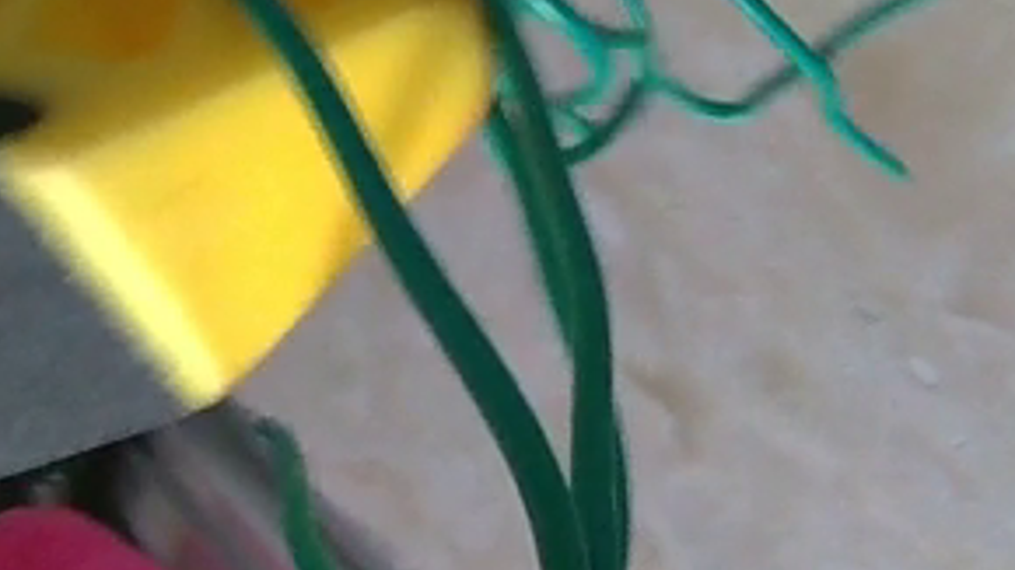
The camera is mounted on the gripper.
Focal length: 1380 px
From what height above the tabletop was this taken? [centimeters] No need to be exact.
24 cm
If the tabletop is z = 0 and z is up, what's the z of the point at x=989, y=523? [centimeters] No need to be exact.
0 cm
